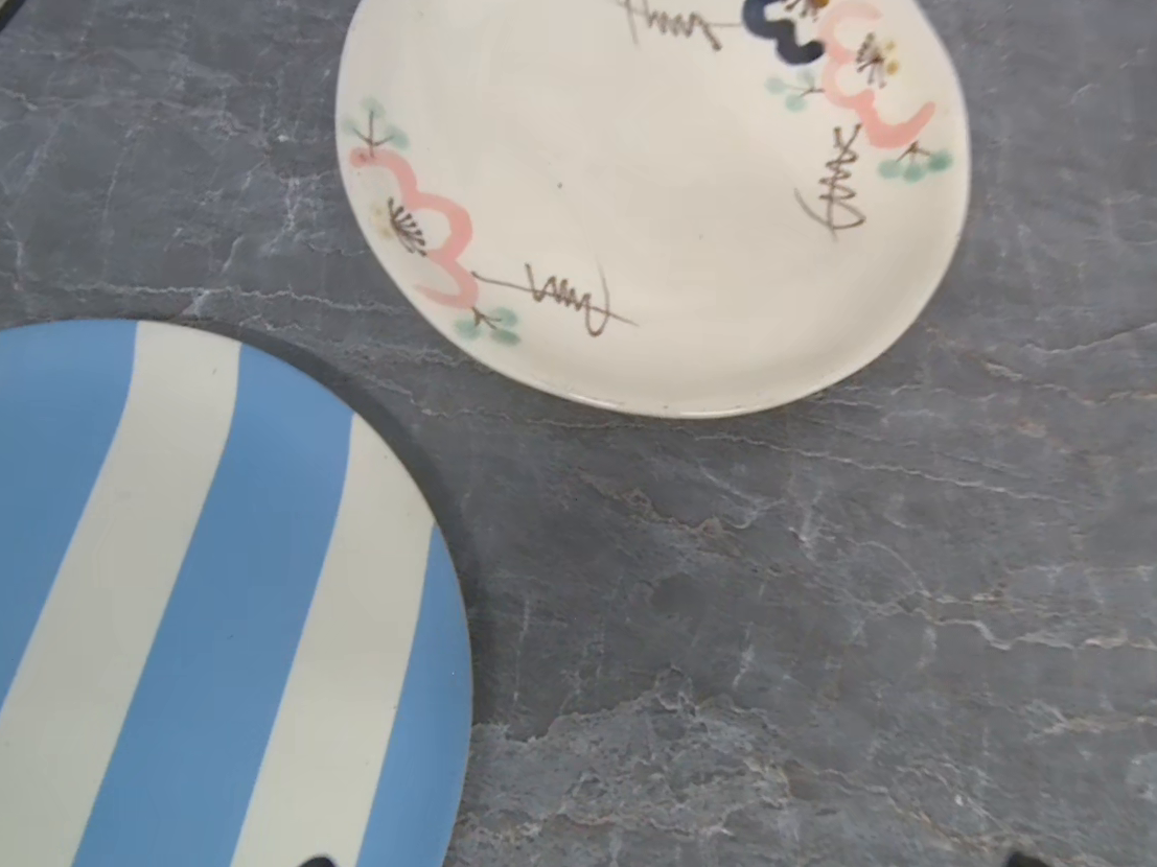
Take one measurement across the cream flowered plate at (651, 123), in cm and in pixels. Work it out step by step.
True size ≈ 19.7 cm
Edge pixels: (338, 137), (966, 137)
Size in pixels = 966 - 338 = 628 px
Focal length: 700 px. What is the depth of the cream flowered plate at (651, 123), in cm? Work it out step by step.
Distance from the camera = focal length * true size / size in pixels = 700 * 19.7 / 628 = 22.0 cm
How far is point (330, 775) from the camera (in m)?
0.18
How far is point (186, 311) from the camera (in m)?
0.21
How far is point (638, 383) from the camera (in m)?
0.20
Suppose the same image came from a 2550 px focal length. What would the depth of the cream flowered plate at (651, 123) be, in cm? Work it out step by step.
Distance from the camera = focal length * true size / size in pixels = 2550 * 19.7 / 628 = 80.0 cm
